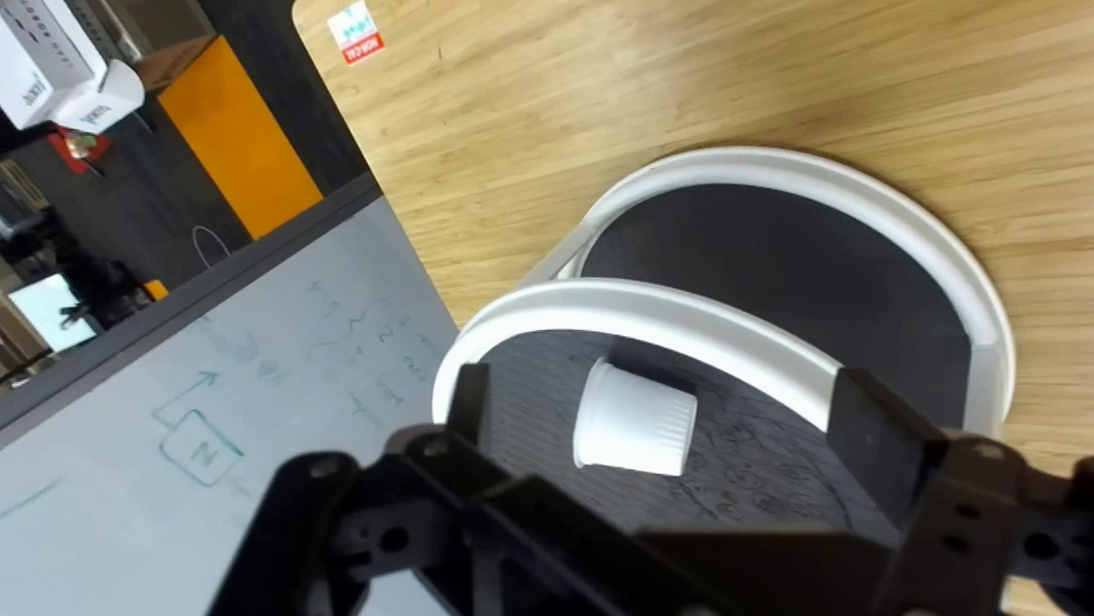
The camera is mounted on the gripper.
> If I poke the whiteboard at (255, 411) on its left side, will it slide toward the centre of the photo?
yes
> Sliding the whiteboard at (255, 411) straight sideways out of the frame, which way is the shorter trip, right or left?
left
